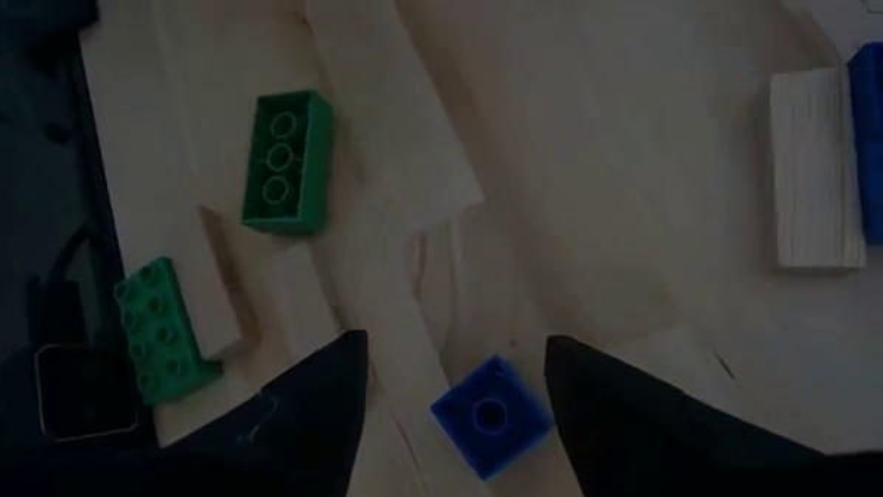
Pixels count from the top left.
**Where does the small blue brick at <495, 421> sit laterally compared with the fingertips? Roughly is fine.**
right by 2 cm

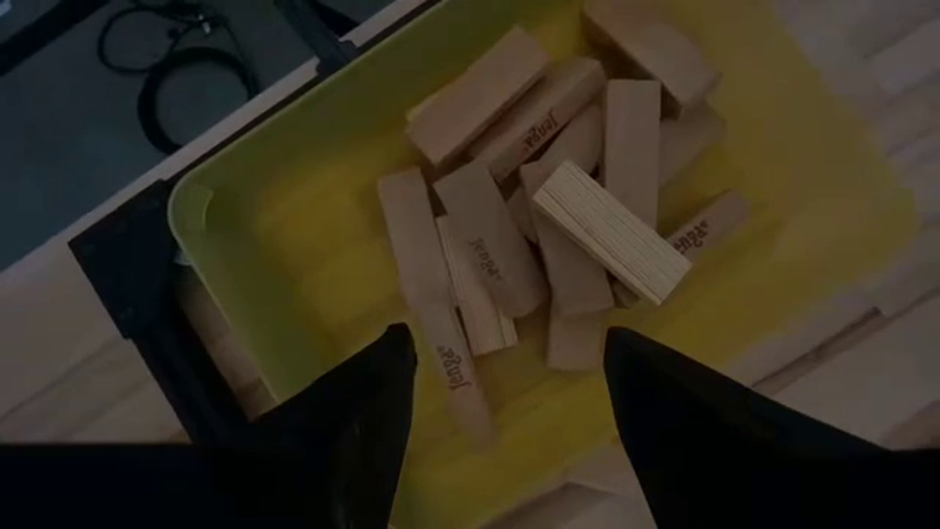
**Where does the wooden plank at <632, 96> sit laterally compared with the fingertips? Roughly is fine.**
right by 6 cm

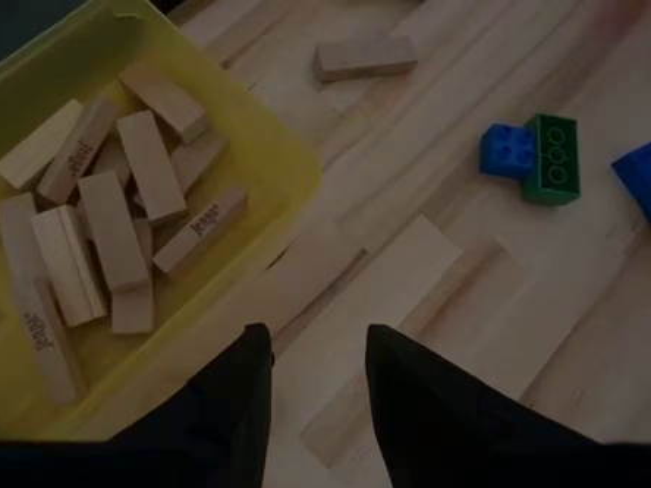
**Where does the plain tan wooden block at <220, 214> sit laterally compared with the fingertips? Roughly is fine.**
left by 5 cm

